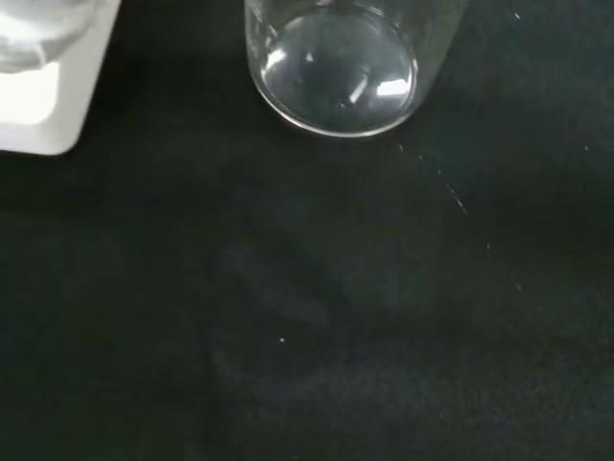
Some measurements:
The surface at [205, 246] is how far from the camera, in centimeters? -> 17 centimeters
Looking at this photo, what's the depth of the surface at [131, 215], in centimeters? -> 17 centimeters
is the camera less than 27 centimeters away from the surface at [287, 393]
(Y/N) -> Y
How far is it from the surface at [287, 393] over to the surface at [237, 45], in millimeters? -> 118 millimeters
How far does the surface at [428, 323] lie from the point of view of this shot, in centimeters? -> 17 centimeters
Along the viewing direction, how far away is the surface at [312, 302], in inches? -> 7 inches
